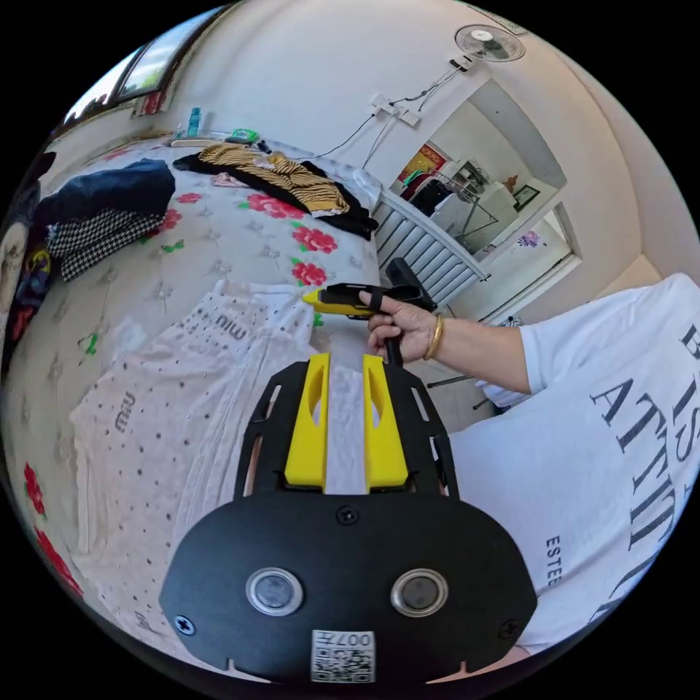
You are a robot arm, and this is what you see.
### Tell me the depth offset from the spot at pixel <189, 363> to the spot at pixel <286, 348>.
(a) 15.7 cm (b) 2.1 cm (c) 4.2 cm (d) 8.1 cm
d

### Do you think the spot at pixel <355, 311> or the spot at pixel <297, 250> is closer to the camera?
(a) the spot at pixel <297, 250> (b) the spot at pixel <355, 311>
b

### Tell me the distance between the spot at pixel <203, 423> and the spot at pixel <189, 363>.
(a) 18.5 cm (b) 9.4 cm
b

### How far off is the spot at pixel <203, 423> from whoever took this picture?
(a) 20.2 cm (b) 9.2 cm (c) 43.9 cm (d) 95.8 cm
a

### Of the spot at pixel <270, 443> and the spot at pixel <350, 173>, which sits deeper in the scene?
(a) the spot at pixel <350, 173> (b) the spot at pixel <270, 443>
a

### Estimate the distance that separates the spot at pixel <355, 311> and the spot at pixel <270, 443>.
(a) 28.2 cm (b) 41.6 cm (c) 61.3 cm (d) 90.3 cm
a

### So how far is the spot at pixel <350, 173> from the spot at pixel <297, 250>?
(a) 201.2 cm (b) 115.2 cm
b

